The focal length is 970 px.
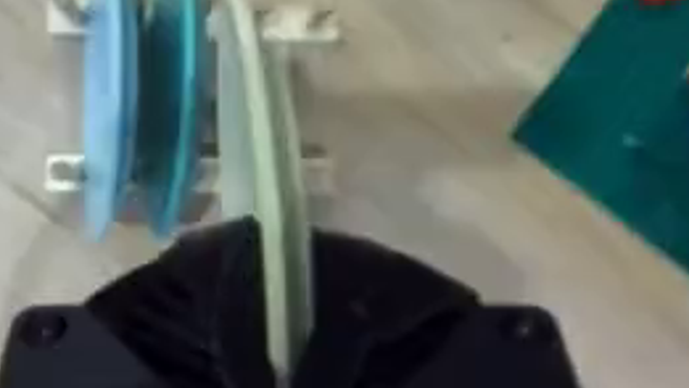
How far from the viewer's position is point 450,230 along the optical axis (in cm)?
45.3

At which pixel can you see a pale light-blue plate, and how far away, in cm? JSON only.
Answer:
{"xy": [112, 85], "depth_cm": 31.3}

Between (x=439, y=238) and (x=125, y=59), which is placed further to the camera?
(x=439, y=238)

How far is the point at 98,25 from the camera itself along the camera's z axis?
1.193 ft

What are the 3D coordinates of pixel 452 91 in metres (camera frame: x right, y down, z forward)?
(0.049, -0.048, 0.451)

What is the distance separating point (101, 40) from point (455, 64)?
168 mm

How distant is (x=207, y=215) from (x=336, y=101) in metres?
0.078

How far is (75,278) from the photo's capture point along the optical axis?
0.424m

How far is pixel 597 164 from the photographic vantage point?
0.462 metres

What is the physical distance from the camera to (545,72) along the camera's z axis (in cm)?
45.8

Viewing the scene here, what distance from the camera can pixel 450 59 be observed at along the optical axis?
45.0cm

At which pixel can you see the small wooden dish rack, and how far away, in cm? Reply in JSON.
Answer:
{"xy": [191, 27], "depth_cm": 32.3}

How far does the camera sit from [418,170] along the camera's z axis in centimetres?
45.0

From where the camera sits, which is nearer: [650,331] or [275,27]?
[275,27]

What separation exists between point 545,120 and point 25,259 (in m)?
0.246

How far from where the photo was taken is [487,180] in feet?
1.494

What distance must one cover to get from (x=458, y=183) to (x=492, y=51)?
0.208 feet

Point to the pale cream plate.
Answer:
(270,164)

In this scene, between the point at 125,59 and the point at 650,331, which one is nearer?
the point at 125,59

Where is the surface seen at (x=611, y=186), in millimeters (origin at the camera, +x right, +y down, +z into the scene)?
(124, -4, 464)
